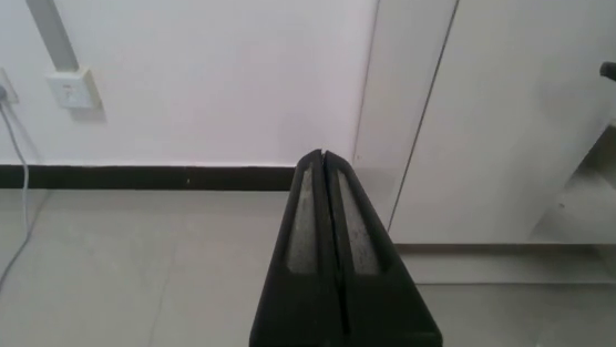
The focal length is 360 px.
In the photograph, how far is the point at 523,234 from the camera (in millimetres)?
554

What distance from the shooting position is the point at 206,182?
70.5cm

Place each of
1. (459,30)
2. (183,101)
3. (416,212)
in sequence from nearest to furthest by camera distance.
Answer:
(459,30), (416,212), (183,101)

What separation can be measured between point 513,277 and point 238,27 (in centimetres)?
64.2

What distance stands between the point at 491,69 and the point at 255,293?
462 mm

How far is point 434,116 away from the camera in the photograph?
39.5 cm

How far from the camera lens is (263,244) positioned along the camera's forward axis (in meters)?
0.66

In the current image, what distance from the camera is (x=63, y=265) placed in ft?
1.95

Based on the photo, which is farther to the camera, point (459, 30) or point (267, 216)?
point (267, 216)

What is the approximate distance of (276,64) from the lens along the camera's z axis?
0.58 metres

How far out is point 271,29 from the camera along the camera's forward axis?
0.55 metres

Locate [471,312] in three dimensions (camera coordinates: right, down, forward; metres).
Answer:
(0.272, 0.231, 0.605)

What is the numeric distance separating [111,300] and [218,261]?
179 mm

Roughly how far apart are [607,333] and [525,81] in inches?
19.92

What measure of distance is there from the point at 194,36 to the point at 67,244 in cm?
43.4

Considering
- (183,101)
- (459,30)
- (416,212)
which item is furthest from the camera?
(183,101)

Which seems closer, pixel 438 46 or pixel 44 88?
pixel 438 46

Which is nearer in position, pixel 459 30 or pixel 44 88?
pixel 459 30

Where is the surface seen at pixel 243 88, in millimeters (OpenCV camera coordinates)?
(-110, -143, 604)

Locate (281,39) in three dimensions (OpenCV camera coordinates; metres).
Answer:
(-0.041, -0.208, 0.559)

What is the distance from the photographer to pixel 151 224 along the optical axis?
2.183 ft

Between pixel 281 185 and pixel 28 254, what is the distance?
47.2cm

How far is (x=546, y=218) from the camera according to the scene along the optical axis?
0.60m
